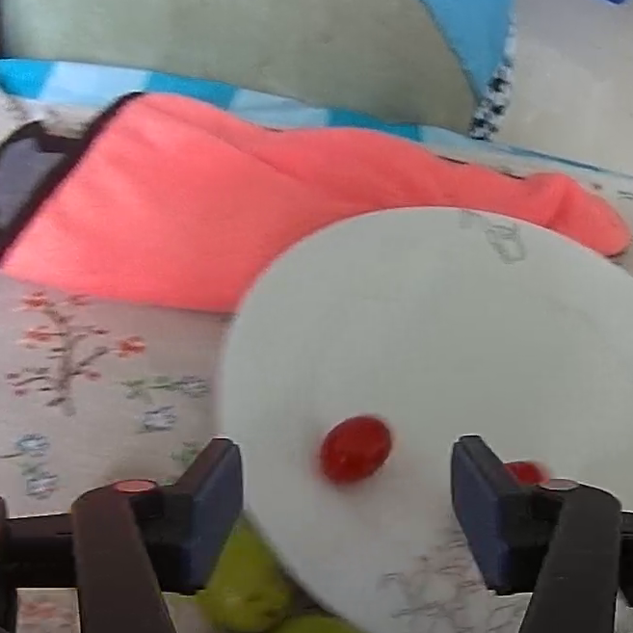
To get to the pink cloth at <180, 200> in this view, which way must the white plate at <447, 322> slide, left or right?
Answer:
left
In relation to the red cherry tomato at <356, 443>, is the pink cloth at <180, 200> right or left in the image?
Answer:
left
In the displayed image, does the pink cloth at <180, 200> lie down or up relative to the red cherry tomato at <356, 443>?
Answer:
up
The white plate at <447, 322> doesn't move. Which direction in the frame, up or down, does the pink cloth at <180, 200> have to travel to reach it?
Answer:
down
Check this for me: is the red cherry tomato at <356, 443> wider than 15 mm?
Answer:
yes
